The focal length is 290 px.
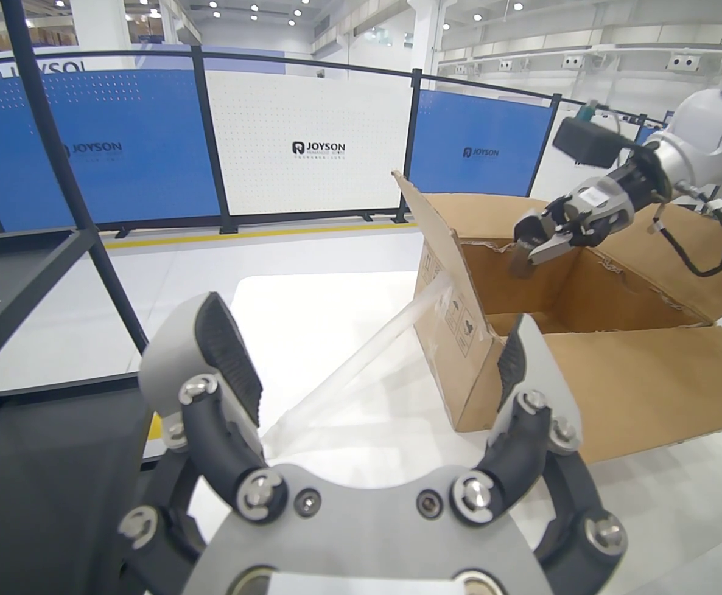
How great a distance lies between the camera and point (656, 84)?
416.4 cm

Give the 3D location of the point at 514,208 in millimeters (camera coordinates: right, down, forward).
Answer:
(283, -165, 528)

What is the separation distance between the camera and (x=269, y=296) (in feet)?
1.90

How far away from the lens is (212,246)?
2.11 meters

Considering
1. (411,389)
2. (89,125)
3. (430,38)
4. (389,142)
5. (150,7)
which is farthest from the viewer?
(430,38)

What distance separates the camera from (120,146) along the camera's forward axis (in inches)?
71.56

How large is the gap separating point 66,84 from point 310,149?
58.81 inches

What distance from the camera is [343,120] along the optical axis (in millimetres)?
2154

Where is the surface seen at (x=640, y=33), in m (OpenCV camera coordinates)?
(4.512, -4.309, 3.974)

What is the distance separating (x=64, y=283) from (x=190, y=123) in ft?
4.09

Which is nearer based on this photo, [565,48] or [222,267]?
[222,267]

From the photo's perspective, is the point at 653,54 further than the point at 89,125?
Yes

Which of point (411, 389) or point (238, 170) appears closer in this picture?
point (411, 389)

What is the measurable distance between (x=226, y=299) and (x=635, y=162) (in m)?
1.68

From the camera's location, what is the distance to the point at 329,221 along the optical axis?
8.571 ft

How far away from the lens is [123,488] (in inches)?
18.20

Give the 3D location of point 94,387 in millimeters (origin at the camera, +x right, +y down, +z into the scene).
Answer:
(-580, 195, 609)

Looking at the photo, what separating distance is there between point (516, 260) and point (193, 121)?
226.8 centimetres

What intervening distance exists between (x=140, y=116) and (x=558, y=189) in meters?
3.70

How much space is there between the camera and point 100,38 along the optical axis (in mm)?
2422

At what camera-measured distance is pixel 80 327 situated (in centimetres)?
134.4

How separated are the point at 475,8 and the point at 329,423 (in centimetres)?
614.1

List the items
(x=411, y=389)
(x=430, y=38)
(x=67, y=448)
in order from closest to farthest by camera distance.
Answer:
(x=411, y=389) < (x=67, y=448) < (x=430, y=38)
